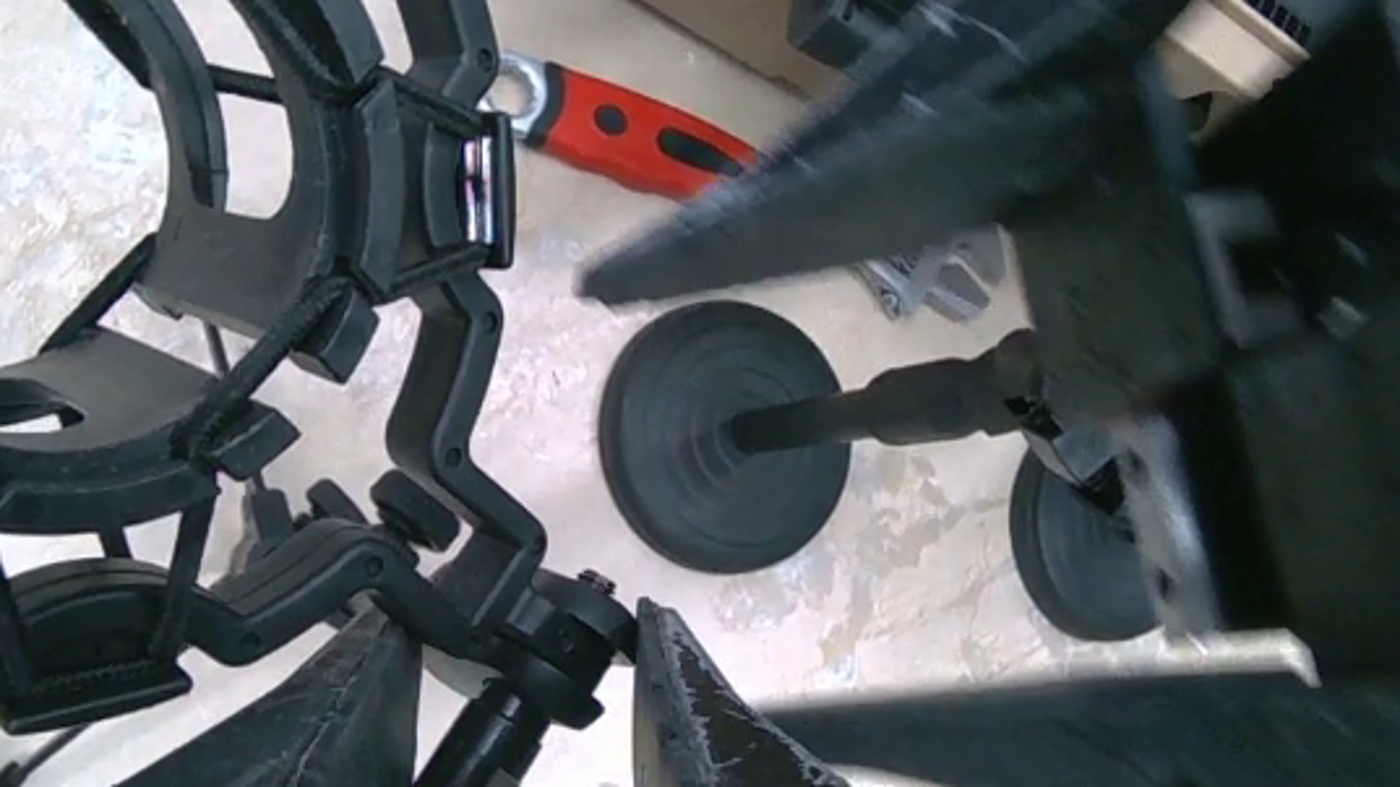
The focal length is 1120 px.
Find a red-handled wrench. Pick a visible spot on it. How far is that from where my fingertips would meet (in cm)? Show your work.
Where the fingertips would meet: pixel (527, 627), depth: about 14.8 cm
Red-handled wrench: pixel (621, 134), depth: about 43.4 cm
Forward = object depth - fingertip depth = 43.4 - 14.8 = 28.6 cm
Right of the fingertips: about 2.1 cm
Down from the fingertips: about -14.4 cm
Total distance = sqrt(forward^2 + right^2 + down^2) = sqrt(28.6^2 + 2.1^2 + (-14.4)^2) = 32.1 cm
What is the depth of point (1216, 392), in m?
0.14
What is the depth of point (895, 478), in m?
0.49
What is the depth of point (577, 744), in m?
0.42
